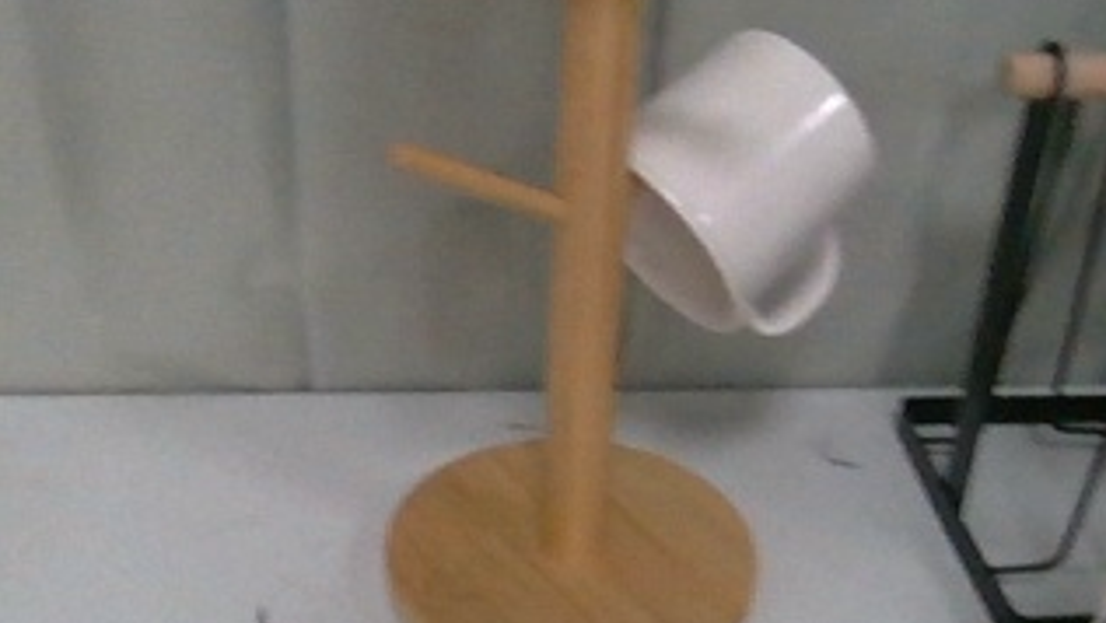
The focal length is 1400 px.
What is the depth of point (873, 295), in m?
0.538
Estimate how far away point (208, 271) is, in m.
0.513
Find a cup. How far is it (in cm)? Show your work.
Pixel: (750, 155)
Edge pixels: (698, 325), (786, 41)
Size in the image = √((786 − 698)² + (325 − 41)²) = 297 px
Physical size ≈ 9.0 cm
Distance from the camera = focal length × physical size / size in the image = 1400 × 9.0 / 297 = 42.4 cm
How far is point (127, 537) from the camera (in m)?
0.491
